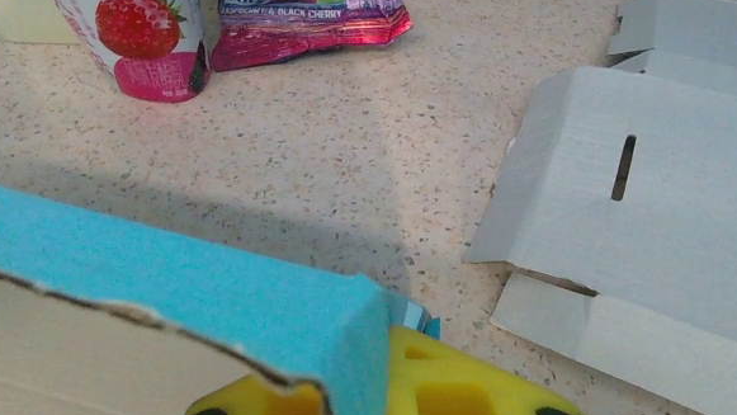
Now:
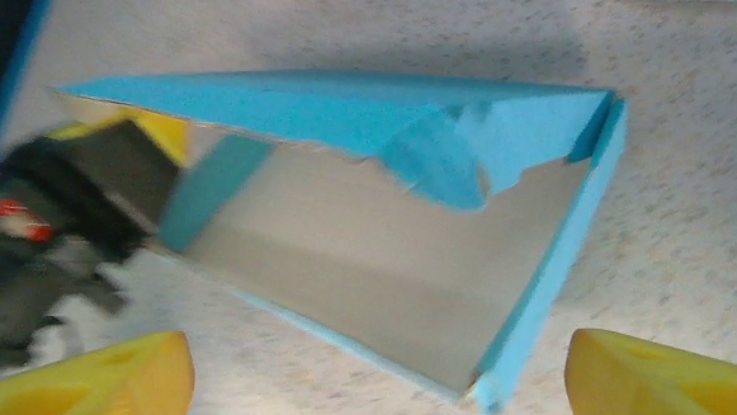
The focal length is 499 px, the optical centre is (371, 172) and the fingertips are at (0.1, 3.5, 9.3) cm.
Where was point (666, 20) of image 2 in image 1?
[554, 377]
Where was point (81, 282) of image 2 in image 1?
out of view
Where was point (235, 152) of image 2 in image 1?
out of view
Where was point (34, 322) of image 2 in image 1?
out of view
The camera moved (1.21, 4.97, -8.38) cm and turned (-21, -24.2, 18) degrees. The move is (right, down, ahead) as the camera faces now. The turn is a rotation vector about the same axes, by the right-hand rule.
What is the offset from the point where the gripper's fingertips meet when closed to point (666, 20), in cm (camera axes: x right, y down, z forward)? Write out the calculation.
Match in image 1: (554, 377)
Lens distortion: small
Without the rotation = (554, 377) rotated by (21, 24.2, -18) degrees = (876, 96)
Disparity in x = 876 - 666 = 210 px
Pixels from centre = 876 - 371 = 505 px
Depth = (focal length * move right - pixels from centre * move ahead) / disparity = (499 * 1.21 - 505 * (-8.38)) / 210 = (603.79 - (-4231.9)) / 210 = 4835.69 / 210 = 23.0 cm
Right of the camera: about 13.8 cm
Down from the camera: about -7.1 cm
From the fingertips = (right, down, depth) - fingertips = (13.8, -7.1, 23.0) - (0.1, 3.5, 9.3) = (13.7, -10.6, 13.7) cm
Between the fingers? no
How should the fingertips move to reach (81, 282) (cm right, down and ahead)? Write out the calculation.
Match in image 1: out of view, so can't triangulate
Depth by eye: about 19.8 cm
Right of the camera = (x - centre x) * depth / focal length = (81 - 371) * 19.8 / 499 = -11.5 cm
Down from the camera = (y - centre y) * depth / focal length = (282 - 172) * 19.8 / 499 = 4.4 cm
From the fingertips = (right, down, depth) - fingertips = (-11.5, 4.4, 19.8) - (0.1, 3.5, 9.3) = (-11.6, 0.9, 10.5) cm
Between the fingers? no
